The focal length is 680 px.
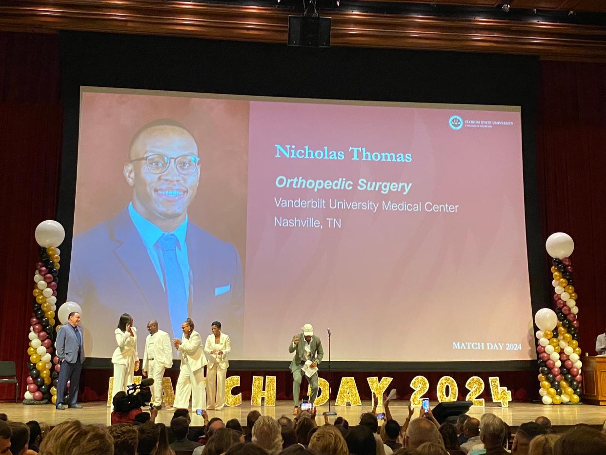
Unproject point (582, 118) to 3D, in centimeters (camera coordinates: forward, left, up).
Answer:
(1164, -477, 186)

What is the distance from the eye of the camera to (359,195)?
34.9 ft

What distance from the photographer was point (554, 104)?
38.2 feet

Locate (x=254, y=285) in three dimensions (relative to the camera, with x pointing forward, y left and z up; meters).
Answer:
(10.28, 0.73, -0.87)

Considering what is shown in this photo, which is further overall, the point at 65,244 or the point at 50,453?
the point at 65,244

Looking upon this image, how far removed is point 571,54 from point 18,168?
9176mm

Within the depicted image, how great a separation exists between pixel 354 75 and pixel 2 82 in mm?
5515

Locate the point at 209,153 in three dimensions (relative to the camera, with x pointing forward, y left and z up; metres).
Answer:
(10.58, 1.45, 1.16)

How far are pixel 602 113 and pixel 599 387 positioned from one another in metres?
4.68

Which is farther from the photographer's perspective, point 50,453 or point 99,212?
point 99,212

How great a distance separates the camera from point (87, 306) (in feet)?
32.8

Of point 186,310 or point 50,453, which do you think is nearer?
point 50,453

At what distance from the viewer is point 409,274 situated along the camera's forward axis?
10602mm

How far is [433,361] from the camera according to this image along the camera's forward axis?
1043cm

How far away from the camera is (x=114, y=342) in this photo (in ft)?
32.6

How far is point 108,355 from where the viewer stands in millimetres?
9883

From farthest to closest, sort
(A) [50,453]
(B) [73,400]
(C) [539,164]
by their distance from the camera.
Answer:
(C) [539,164] > (B) [73,400] > (A) [50,453]

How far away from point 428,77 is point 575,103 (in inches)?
107

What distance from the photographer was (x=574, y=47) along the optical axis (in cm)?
1128

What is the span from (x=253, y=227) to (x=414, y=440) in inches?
298

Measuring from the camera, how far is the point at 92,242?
33.3ft

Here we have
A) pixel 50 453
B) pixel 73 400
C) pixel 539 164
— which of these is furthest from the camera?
pixel 539 164

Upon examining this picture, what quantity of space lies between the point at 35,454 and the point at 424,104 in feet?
29.7
